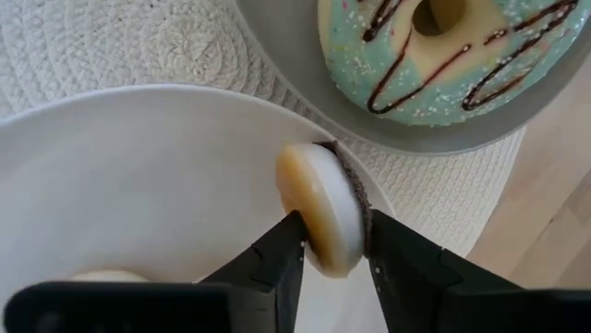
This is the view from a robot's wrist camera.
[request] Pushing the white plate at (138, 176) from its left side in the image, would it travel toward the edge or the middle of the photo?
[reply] The middle.
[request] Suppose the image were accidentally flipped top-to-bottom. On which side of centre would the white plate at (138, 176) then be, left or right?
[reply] Left.
